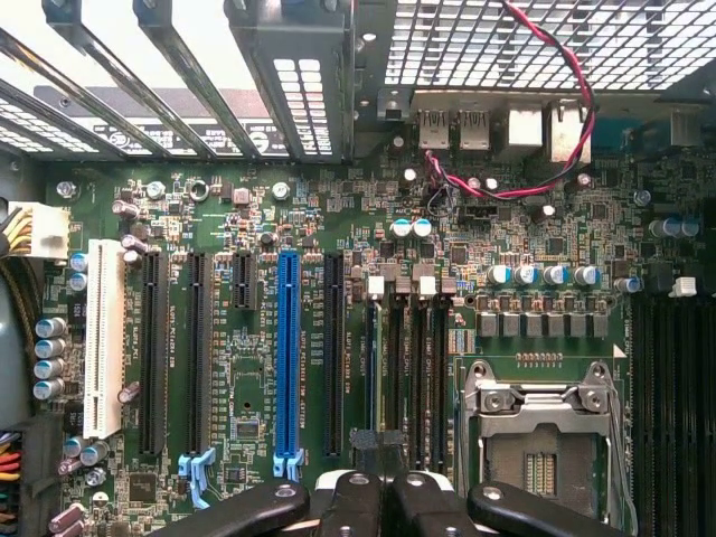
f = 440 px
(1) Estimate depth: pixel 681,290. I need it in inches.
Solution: About 7.5 in.
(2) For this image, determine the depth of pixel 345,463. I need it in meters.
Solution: The depth is 0.202 m.
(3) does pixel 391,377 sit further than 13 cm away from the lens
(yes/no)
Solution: Yes
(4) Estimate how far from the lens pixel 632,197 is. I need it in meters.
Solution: Somewhere near 0.209 m.
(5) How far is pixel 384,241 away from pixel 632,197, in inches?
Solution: Approximately 4.8 in.
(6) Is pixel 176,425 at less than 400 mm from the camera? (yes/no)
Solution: Yes
